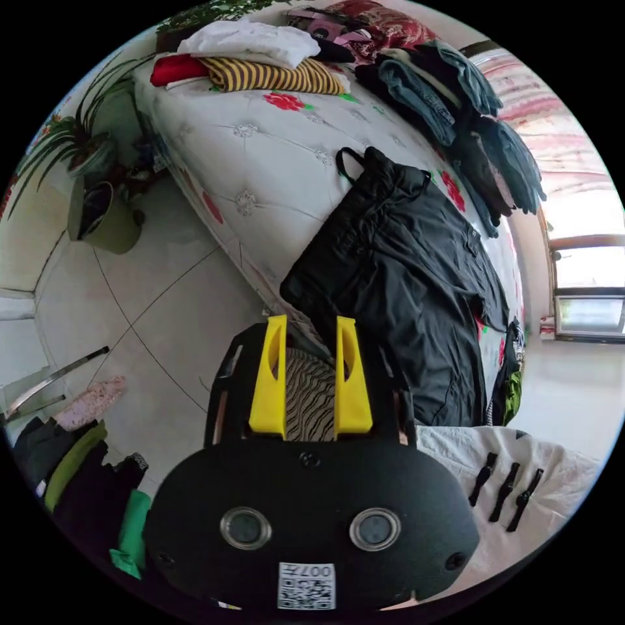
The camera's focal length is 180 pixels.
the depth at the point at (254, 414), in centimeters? The camera is 6.3 centimeters from the point at (254, 414).
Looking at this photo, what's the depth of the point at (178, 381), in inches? It's roughly 31.9 inches from the lens.
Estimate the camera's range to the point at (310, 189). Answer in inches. 8.5 inches.
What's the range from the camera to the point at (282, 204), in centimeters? Depth: 20.9 centimeters.
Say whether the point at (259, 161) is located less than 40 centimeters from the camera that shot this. yes
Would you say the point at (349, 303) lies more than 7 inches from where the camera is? yes
